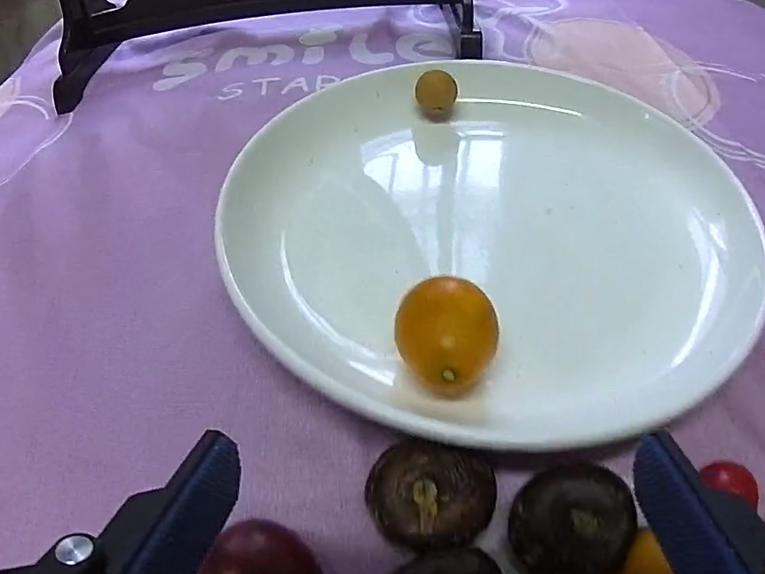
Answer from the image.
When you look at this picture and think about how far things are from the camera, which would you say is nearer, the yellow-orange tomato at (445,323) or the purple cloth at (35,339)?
the yellow-orange tomato
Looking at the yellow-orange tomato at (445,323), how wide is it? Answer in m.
approx. 0.036 m
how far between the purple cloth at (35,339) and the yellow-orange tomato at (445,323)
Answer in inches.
approx. 7.7 in
